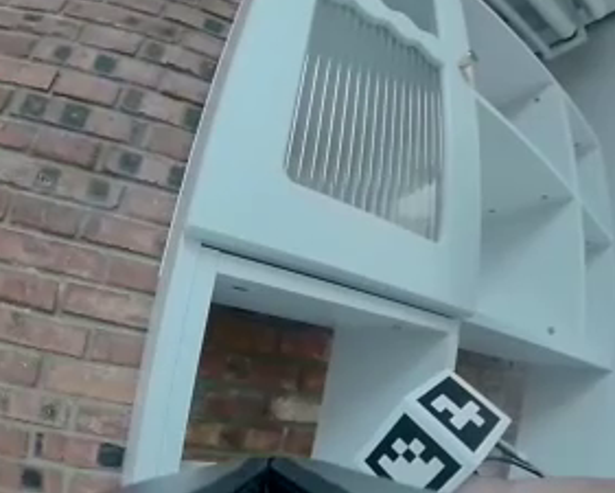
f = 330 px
Is the spot at pixel (x=493, y=397) at a shallower depth than the spot at pixel (x=38, y=283)? Answer yes or no.
Answer: No.
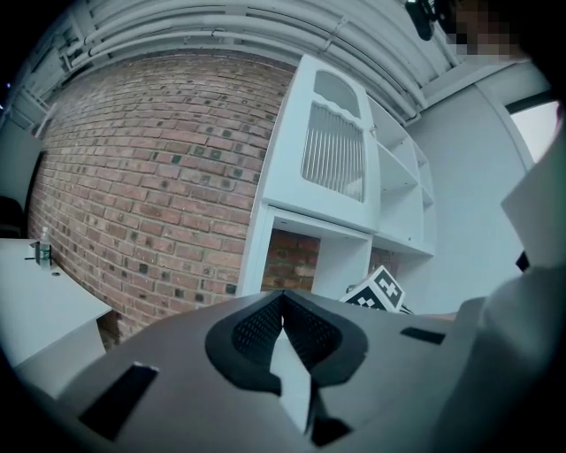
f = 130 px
Is the spot at pixel (x=319, y=306) at a shallower depth than the spot at pixel (x=296, y=229)? Answer yes or no.
Answer: Yes.
